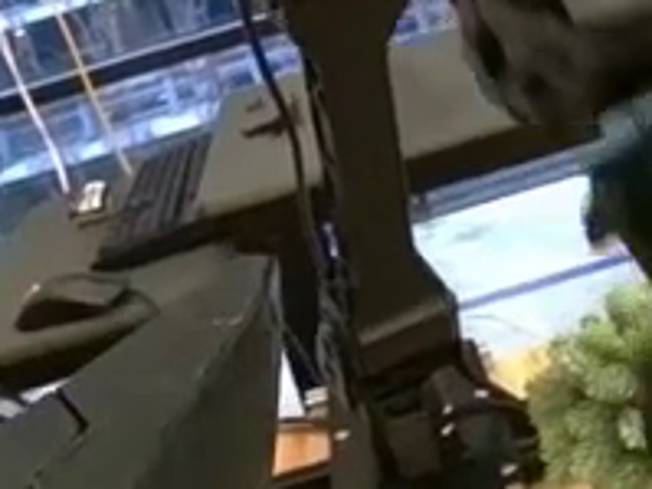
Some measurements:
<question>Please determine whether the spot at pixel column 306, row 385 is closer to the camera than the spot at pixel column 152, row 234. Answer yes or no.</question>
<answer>Yes</answer>
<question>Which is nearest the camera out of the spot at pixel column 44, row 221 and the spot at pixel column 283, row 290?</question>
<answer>The spot at pixel column 283, row 290</answer>
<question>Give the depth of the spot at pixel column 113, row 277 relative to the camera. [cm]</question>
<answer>114 centimetres</answer>
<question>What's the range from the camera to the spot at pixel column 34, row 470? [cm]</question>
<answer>6 centimetres</answer>
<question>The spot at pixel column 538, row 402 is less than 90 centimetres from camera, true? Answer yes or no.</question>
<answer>Yes</answer>
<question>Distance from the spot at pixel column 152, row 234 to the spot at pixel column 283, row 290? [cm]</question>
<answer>22 centimetres</answer>
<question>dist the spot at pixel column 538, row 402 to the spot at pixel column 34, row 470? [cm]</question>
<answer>55 centimetres</answer>
